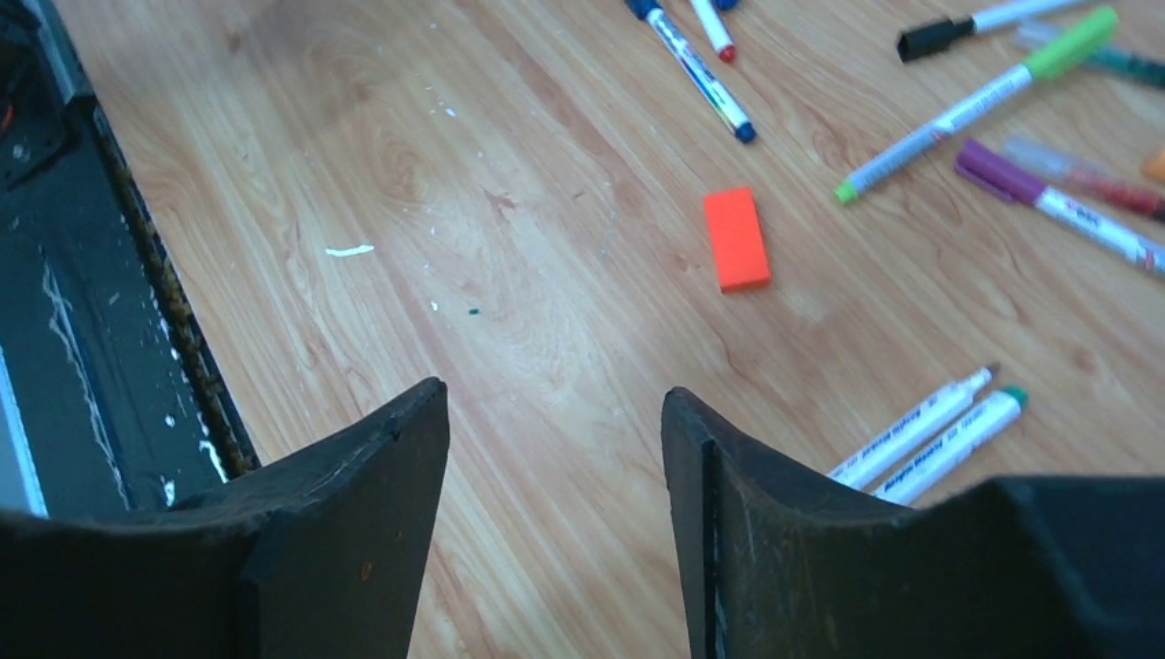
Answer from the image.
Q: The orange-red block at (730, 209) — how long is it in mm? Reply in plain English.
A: That's around 52 mm.
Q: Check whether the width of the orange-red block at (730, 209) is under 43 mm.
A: yes
